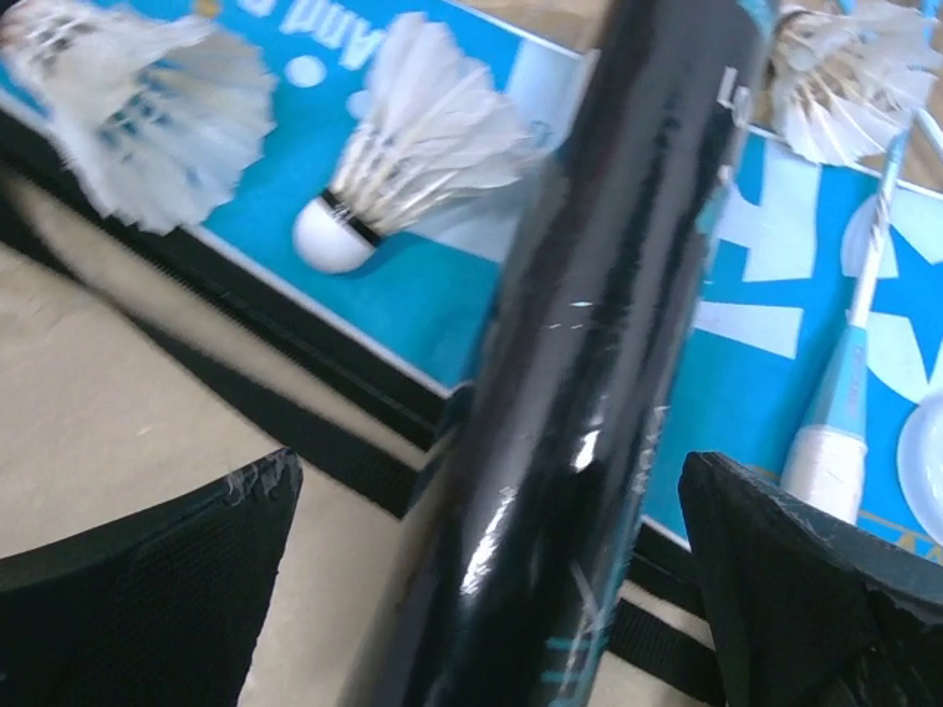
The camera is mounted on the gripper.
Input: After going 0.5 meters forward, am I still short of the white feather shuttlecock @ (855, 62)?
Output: No.
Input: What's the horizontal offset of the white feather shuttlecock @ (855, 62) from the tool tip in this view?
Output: Right by 152 millimeters.
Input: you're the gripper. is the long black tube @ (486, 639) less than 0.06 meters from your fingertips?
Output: Yes.
